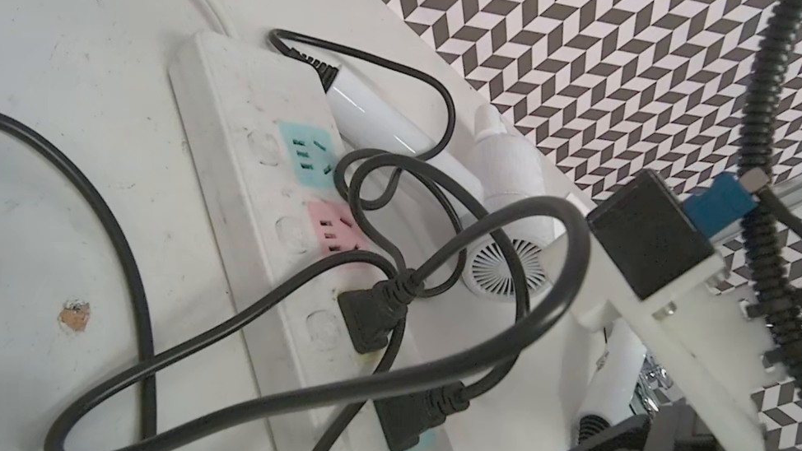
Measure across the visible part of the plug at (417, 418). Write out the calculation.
Physical span ≈ 3.8 cm
Opposite edges: (381, 428), (467, 406)
Apparent span = sqrt((467 - 381)^2 + (428 - 406)^2) = 89 px
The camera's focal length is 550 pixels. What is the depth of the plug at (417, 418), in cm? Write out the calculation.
Depth = focal length * physical span / apparent span = 550 * 3.8 / 89 = 23.5 cm
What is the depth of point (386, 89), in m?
0.465
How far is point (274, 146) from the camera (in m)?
0.278
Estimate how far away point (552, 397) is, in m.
0.440
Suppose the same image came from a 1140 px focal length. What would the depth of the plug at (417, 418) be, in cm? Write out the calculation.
Depth = focal length * physical span / apparent span = 1140 * 3.8 / 89 = 48.7 cm
